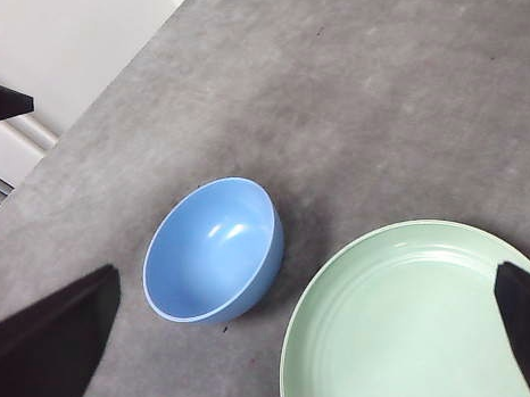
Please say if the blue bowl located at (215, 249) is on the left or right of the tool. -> left
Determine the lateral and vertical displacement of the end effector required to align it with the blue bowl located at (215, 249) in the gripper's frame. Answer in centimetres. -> 8.9 left, 19.3 down
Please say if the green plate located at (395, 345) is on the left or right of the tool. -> right
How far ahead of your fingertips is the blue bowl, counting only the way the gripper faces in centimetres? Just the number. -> 32.9
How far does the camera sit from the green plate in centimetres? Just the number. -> 36.9
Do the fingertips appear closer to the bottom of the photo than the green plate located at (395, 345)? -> no
